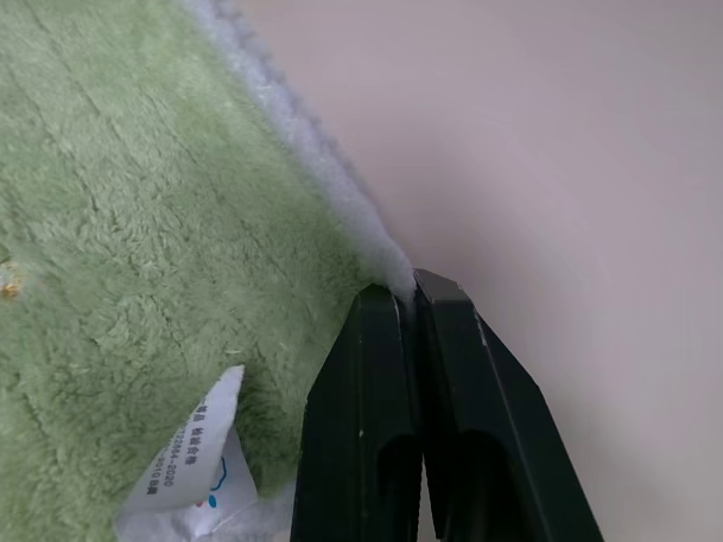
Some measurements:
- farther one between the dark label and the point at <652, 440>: Not visible.
- small white label (x, y): <200, 463>
- distance from camera to the point at <68, 266>: 9.6 centimetres.
